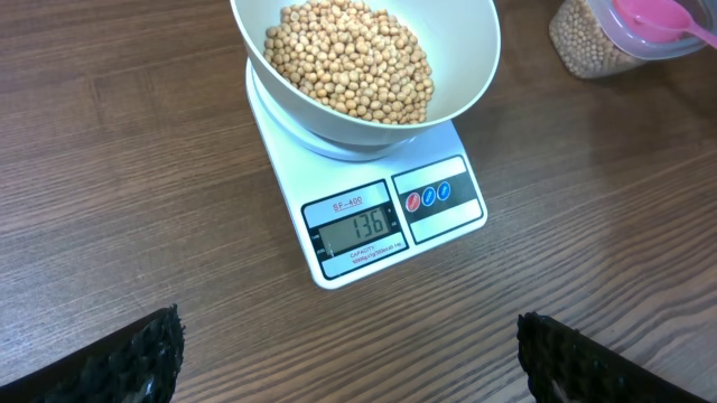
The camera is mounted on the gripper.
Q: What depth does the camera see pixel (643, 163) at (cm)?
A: Estimated at 38.2cm.
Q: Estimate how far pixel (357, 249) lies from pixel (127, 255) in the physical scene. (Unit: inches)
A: Estimated: 6.0in.
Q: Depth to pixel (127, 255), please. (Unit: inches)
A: Pixel (127, 255) sits about 9.3in away.
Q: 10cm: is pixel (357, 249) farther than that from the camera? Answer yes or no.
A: Yes.
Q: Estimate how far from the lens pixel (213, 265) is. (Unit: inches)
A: About 9.8in.
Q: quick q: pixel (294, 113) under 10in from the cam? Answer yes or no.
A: Yes.
